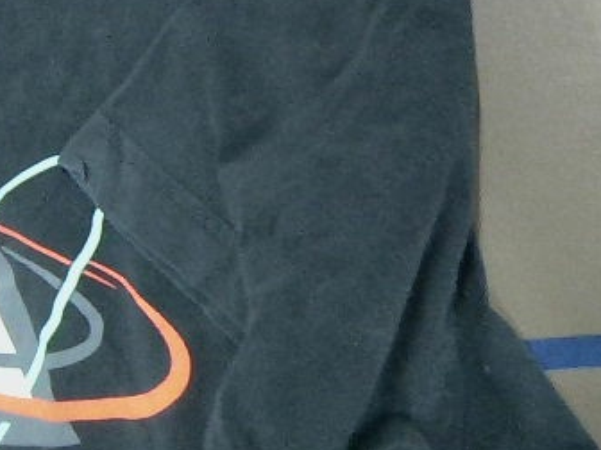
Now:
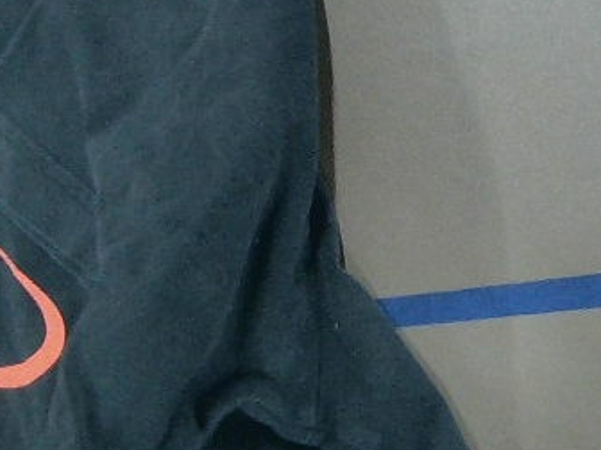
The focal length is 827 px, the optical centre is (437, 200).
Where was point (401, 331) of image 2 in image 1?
[550, 374]
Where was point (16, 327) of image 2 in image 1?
[139, 357]
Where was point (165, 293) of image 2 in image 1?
[326, 335]
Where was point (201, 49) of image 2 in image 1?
[351, 79]
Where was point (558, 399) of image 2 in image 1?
out of view
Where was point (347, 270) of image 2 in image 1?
[495, 309]
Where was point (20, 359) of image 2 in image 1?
[142, 390]
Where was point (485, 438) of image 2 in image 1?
out of view
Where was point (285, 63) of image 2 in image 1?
[447, 98]
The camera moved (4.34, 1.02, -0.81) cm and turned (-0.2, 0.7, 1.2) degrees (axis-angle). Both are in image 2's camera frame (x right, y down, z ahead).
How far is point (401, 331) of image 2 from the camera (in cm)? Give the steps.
Same point in image 1: (550, 374)
Lens distortion: small
Corrected for the turn = (550, 374) rotated by (0.2, -0.7, -1.2) degrees = (543, 368)
Disparity in x = 543 - 401 = 142 px
Pixels from centre = 543 - 437 = 106 px
Depth = (focal length * move right - pixels from centre * move ahead) / disparity = (827 * 4.34 - 106 * (-0.81)) / 142 = (3589.18 - (-85.86)) / 142 = 3675.04 / 142 = 25.9 cm
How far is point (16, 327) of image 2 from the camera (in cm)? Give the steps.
Same point in image 1: (139, 357)
Lens distortion: small
Corrected for the turn = (139, 357) rotated by (0.2, -0.7, -1.2) degrees = (131, 361)
Disparity in x = 131 - 16 = 115 px
Pixels from centre = 131 - 437 = -306 px
Depth = (focal length * move right - pixels from centre * move ahead) / disparity = (827 * 4.34 - (-306) * (-0.81)) / 115 = (3589.18 - 247.86) / 115 = 3341.32 / 115 = 29.1 cm
